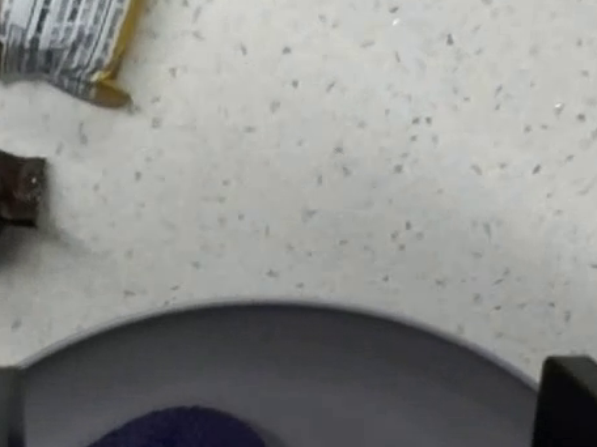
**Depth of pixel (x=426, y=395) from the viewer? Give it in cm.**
30.9

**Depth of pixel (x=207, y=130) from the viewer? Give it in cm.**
28.1

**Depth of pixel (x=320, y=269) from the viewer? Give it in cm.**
29.8

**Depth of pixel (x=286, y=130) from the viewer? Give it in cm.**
28.4

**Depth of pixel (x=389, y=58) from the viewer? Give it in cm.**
28.3

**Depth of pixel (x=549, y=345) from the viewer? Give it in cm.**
31.6

